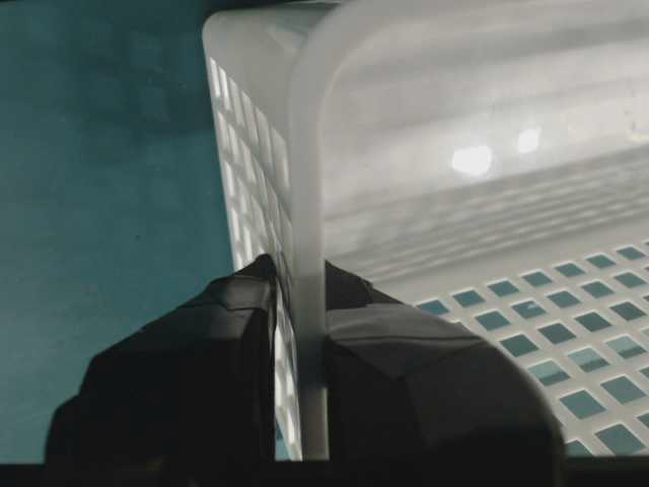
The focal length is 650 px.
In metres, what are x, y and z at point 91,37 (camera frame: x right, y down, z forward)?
(-0.065, -0.060, 0.192)

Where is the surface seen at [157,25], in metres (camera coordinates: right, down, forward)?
(-0.047, -0.065, 0.198)

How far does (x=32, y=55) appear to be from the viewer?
188 millimetres

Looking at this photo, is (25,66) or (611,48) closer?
(25,66)

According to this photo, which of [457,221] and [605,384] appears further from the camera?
[457,221]

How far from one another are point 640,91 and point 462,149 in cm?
8.5

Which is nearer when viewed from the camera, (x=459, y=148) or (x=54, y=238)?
(x=54, y=238)

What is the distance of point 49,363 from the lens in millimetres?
227

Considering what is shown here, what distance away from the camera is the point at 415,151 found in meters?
0.244

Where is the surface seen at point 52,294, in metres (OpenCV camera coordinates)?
(-0.087, 0.018, 0.218)

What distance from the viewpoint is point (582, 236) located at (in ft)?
0.924

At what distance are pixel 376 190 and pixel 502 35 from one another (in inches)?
2.84

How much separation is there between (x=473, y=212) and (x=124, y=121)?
14.1 centimetres

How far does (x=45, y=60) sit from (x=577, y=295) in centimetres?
20.5

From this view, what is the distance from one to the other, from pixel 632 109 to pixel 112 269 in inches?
8.62

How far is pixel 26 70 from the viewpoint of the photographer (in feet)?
0.622

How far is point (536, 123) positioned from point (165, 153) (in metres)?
0.146

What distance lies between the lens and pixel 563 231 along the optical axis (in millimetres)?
284

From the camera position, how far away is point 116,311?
0.752ft

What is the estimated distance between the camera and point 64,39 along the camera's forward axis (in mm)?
190

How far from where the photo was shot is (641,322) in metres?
0.236
